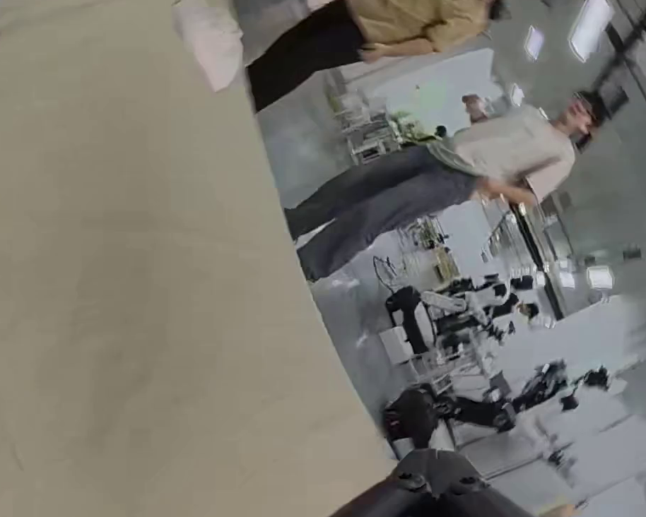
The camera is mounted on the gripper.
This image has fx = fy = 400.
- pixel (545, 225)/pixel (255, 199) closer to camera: pixel (255, 199)
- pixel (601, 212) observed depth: 6.31 m
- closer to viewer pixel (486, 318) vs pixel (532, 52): pixel (486, 318)
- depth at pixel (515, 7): 5.76 m
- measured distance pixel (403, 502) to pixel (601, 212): 8.18 m
